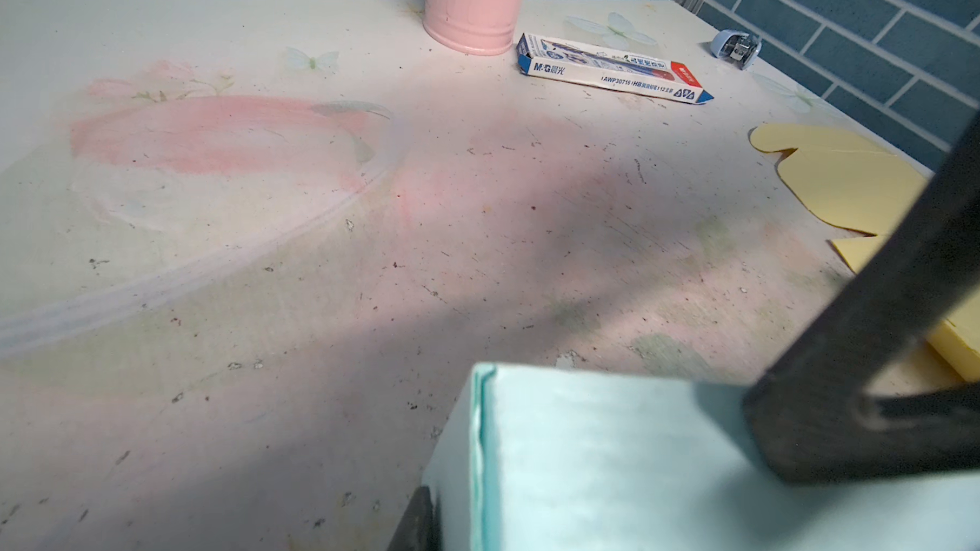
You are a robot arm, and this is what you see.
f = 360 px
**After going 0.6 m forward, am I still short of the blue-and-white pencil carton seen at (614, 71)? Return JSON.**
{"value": false}

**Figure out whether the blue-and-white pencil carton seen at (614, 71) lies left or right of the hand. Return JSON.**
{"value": "right"}

